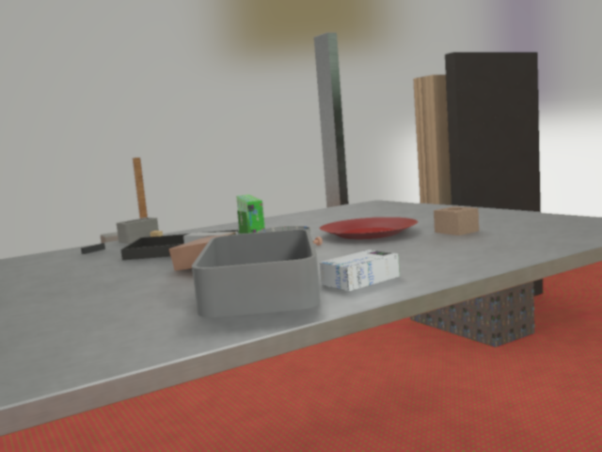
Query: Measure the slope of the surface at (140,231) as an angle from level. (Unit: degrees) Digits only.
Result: 90
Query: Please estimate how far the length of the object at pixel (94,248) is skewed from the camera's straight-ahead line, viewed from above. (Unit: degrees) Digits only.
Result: 36
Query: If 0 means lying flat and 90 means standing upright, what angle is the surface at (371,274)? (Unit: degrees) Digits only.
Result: 90
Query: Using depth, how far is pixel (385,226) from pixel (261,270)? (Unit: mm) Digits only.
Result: 696
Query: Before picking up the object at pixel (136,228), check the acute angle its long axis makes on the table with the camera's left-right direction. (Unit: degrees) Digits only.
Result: 47
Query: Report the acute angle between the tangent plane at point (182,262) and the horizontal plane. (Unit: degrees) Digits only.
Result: 90
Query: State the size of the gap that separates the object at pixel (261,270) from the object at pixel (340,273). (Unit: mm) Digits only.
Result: 7
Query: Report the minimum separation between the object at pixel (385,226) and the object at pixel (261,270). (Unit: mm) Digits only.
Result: 221
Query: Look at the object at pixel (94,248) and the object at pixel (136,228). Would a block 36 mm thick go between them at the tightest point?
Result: Yes.
